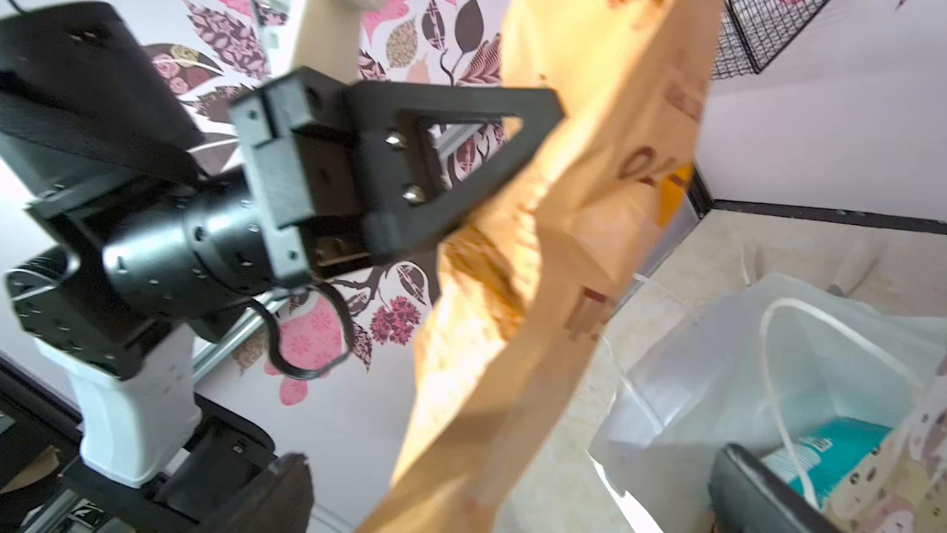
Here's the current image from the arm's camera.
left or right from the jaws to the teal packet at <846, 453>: right
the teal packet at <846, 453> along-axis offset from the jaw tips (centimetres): 15.4
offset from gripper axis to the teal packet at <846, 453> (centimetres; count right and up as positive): (26.8, -20.5)
